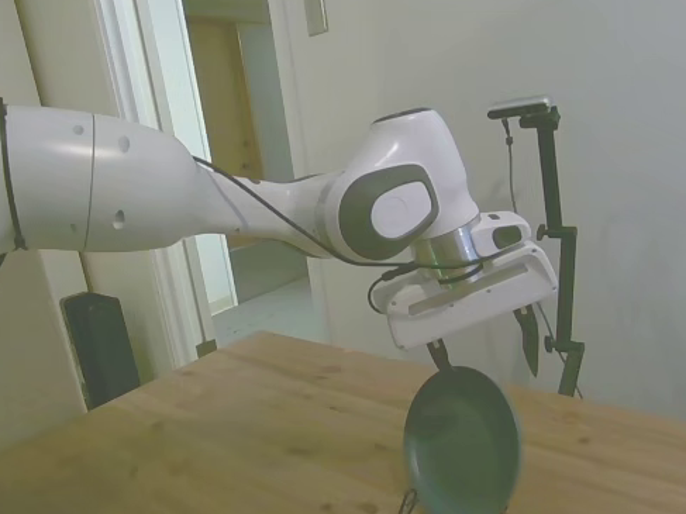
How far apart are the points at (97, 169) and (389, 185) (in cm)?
25.0
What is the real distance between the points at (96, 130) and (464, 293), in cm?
40.7
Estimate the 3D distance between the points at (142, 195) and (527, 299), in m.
0.427
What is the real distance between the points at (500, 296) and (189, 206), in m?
0.359
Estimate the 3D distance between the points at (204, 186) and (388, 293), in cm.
23.6
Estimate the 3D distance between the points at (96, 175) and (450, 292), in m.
0.388
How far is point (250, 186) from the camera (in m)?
0.582
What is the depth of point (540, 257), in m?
0.606
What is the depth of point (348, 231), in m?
0.519
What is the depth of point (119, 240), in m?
0.427
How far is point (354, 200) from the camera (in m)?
0.514
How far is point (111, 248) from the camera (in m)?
0.437
